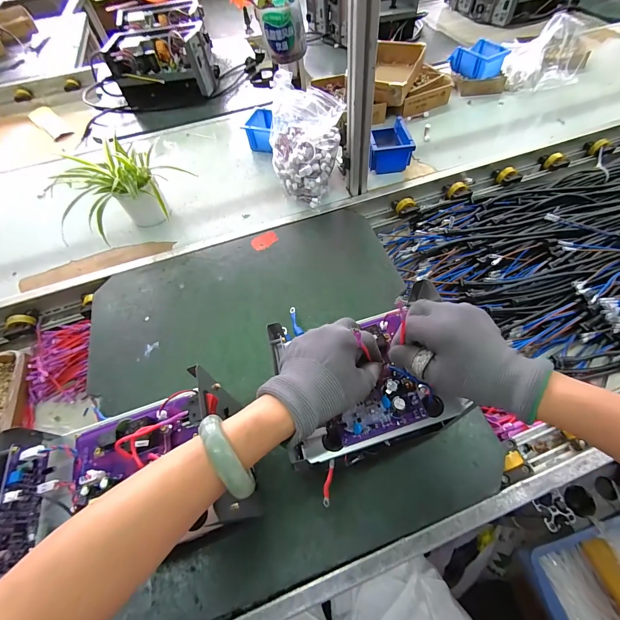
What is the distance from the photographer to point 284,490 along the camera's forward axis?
46.5cm

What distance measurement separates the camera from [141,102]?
3.452ft

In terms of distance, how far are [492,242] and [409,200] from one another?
0.214 meters

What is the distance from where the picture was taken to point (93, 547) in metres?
0.221

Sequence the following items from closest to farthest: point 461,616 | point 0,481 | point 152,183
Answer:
point 0,481 < point 461,616 < point 152,183

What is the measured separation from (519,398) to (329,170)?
23.56 inches

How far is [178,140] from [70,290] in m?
0.538

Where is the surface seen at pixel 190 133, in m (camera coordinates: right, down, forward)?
(-0.361, -0.543, 0.971)

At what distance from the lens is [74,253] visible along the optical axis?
75.5cm

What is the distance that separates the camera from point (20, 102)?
1243 mm

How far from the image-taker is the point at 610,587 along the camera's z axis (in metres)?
0.445

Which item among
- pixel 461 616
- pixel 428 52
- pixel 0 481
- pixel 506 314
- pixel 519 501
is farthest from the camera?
pixel 428 52

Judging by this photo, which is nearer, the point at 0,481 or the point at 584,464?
the point at 0,481

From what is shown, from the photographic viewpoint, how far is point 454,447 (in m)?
0.456

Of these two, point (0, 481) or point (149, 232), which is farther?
point (149, 232)

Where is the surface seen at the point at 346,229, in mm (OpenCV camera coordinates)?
(82, -181, 698)

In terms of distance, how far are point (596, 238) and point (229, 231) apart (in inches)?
32.37

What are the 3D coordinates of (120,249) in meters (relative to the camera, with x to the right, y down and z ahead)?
(-0.428, -0.140, 0.745)

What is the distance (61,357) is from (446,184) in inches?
37.52

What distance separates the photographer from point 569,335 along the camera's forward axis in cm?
58.9

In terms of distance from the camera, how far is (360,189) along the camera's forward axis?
747mm

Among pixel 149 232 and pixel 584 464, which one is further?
pixel 149 232

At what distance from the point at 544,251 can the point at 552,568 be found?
22.06 inches
